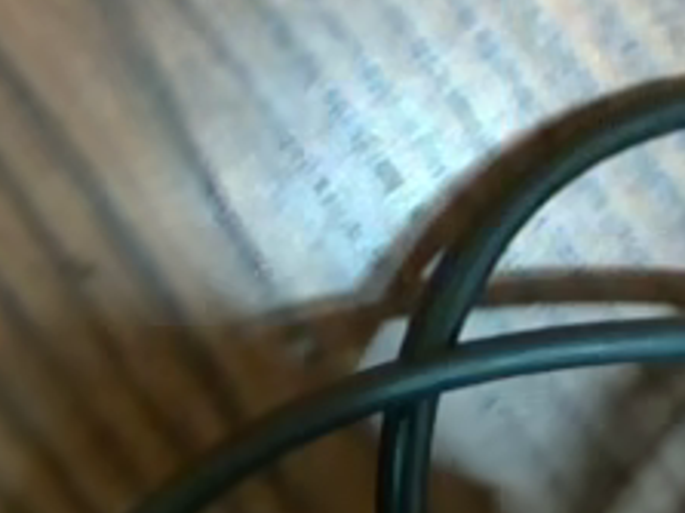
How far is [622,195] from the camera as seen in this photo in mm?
107

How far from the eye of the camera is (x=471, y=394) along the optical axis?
0.10 m

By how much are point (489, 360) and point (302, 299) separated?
0.02 m

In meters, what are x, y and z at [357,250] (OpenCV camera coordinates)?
(0.001, -0.001, 0.100)

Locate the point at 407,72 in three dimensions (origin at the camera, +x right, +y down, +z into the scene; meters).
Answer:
(0.006, -0.018, 0.099)

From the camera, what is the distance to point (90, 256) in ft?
0.30

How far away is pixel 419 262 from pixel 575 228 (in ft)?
0.06

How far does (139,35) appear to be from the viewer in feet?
0.30

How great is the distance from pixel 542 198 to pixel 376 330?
2.1 cm

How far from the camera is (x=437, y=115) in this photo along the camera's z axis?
3.95 inches

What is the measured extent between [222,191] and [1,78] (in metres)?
0.02

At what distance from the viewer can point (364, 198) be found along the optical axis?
9.9 cm

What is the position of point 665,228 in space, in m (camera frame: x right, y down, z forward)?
(0.035, -0.003, 0.109)

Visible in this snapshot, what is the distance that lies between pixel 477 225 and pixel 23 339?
45 millimetres

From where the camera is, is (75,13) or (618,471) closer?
(75,13)

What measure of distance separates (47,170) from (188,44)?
0.69 inches

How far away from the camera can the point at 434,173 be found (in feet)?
0.33

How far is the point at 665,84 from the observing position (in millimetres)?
107

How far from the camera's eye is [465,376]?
9.5cm
